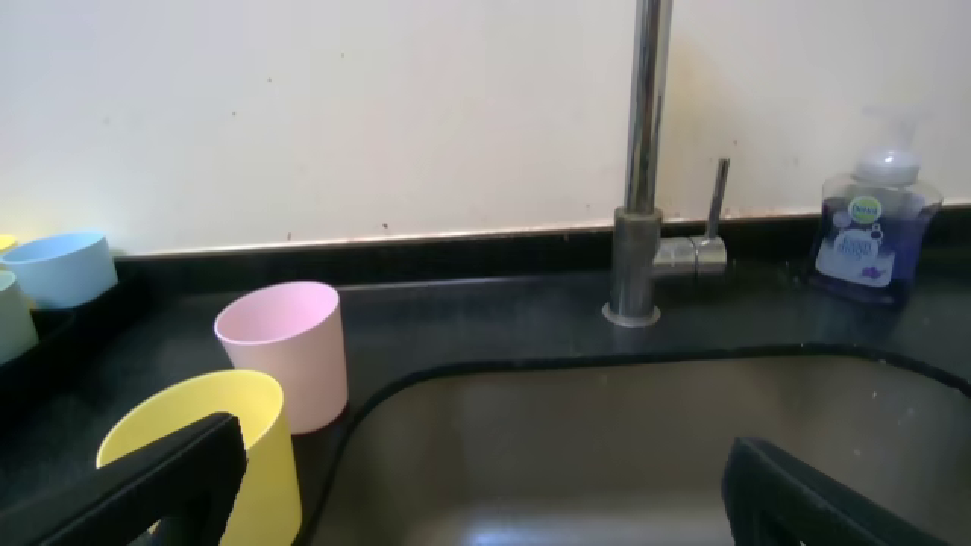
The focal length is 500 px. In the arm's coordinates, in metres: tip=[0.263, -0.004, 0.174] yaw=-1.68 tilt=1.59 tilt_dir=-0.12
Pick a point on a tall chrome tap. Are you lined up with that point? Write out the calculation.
Tall chrome tap: at (650, 152)
Going straight down, the gripper lands: below the image
Gap right in the image ≈ 0.116 m
Gap up in the image ≈ 0.296 m
Image right, in the arm's axes = (cos(yaw), sin(yaw)) = (cos(-1.68), sin(-1.68)) = (-0.109, -0.994)
Image up, in the arm's axes = (-sin(yaw), cos(yaw)) = (0.994, -0.109)
Move = gap right * image right + gap up * image up = 0.116 * (-0.109, -0.994) + 0.296 * (0.994, -0.109) = (0.282, -0.148) m
New position = tip + move = (0.263, -0.004) + (0.282, -0.148) = (0.545, -0.152) m
Distance to move = sqrt(0.282^2 + (-0.148)^2) = 0.318 m
Lined up (within 0.02 m)? 0.318 >= 0.02, so no
